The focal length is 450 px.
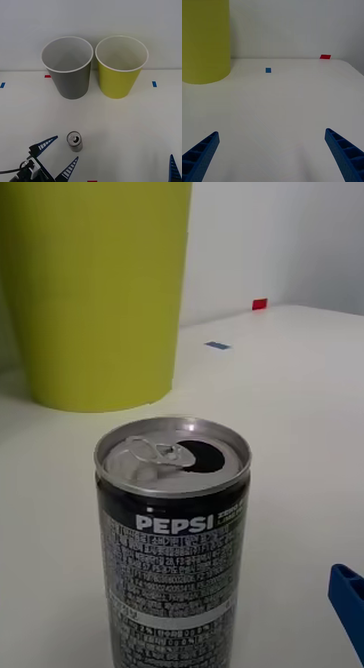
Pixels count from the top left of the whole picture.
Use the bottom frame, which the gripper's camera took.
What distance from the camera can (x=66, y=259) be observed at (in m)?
0.366

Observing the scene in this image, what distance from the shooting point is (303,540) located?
26.8cm

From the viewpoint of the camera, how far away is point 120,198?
351mm

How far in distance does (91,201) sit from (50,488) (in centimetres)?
21.7

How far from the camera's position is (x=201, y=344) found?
647mm

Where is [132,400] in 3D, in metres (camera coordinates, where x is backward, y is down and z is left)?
(-0.440, -0.023, 0.048)

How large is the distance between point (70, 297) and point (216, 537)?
0.302 m

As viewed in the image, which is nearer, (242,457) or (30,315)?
(242,457)

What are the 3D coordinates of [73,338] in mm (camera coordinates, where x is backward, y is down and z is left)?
(-399, -76, 96)

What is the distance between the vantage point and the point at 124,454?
0.150 m

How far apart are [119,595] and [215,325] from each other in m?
0.640

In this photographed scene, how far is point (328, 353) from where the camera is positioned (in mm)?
620

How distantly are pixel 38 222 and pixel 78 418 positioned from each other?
0.545 ft

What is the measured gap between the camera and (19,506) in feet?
0.959

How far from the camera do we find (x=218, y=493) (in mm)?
131

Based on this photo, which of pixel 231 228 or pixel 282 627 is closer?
pixel 282 627

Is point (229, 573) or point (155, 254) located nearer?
point (229, 573)
